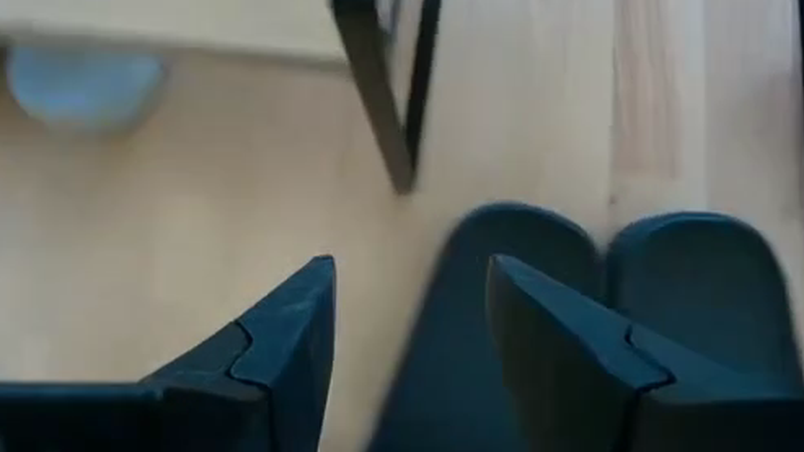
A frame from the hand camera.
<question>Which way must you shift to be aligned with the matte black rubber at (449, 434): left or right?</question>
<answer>right</answer>
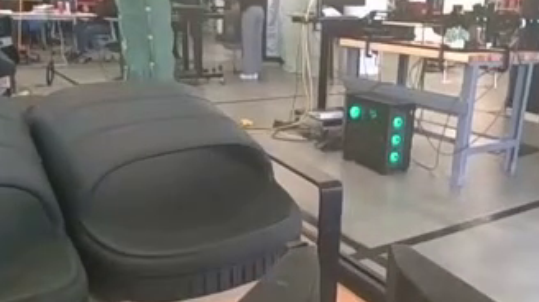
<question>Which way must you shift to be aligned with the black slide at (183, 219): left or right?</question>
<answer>left</answer>
